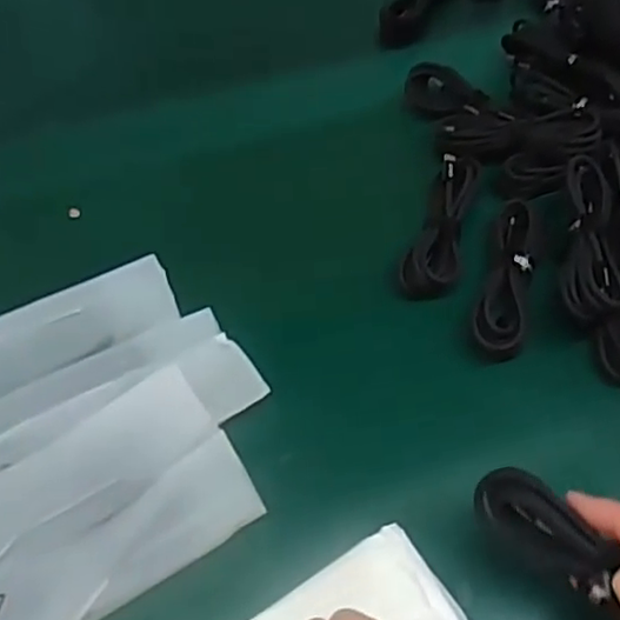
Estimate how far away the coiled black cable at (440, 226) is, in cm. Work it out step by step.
Endpoints: (457, 154), (421, 299)
Physical size ≈ 9.6 cm
Size in the image = √((457 - 421)² + (299 - 154)²) = 149 px
Focal length ≈ 730 px
Distance from the camera = focal length · physical size / size in the image = 730 · 9.6 / 149 = 47.0 cm
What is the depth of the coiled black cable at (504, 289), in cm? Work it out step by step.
Endpoints: (518, 199), (493, 361)
Physical size ≈ 10.0 cm
Size in the image = √((518 - 493)² + (361 - 199)²) = 164 px
Distance from the camera = focal length · physical size / size in the image = 730 · 10.0 / 164 = 44.5 cm
